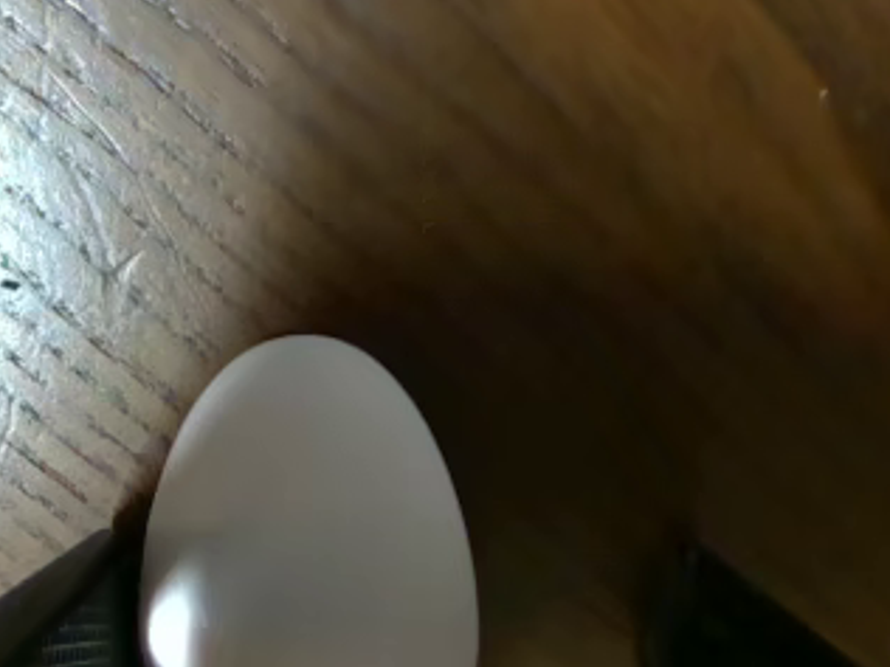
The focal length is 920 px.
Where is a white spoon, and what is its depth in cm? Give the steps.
Position in the image: (305, 578)
Edge pixels: (145, 561), (468, 561)
Apparent size = 468 − 145 = 323 px
Real size ≈ 3.1 cm
Distance = focal length × real size / apparent size = 920 × 3.1 / 323 = 8.8 cm
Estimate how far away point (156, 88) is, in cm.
7.9
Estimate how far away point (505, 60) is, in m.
0.078
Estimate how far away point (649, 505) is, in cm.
9.4
